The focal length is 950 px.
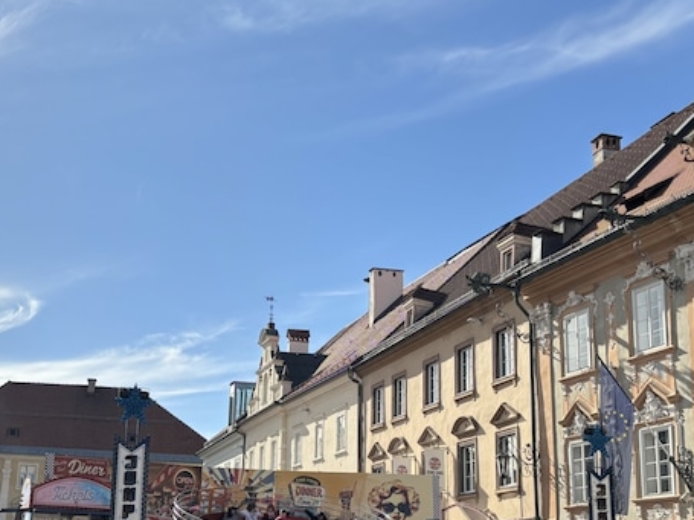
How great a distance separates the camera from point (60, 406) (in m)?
71.8

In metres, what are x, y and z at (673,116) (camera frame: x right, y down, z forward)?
(10.29, -4.48, 31.67)

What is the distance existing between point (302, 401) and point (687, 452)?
24.6 m

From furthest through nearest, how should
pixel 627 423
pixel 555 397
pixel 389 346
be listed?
pixel 389 346, pixel 555 397, pixel 627 423

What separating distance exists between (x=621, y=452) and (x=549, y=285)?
6.47m

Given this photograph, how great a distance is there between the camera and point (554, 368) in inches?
1029

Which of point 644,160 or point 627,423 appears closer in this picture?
point 627,423

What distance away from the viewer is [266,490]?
95.5 ft

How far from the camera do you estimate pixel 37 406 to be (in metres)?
70.9

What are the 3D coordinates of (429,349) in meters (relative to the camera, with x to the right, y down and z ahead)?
(2.84, 3.15, 33.18)

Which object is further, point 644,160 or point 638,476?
point 644,160

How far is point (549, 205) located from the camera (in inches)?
1355

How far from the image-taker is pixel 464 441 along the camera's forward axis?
98.8ft

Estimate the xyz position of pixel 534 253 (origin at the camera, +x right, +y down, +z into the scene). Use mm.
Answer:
(5431, -138, 28358)

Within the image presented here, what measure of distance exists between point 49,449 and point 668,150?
53523 millimetres

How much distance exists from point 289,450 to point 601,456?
25008 mm

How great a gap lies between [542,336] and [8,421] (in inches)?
2079

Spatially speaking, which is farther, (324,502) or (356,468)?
(356,468)

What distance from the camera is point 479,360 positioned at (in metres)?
29.9

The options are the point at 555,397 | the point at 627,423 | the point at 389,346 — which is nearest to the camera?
the point at 627,423

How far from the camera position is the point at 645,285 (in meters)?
23.6

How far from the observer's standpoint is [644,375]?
75.7 feet

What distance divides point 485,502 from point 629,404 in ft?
26.0
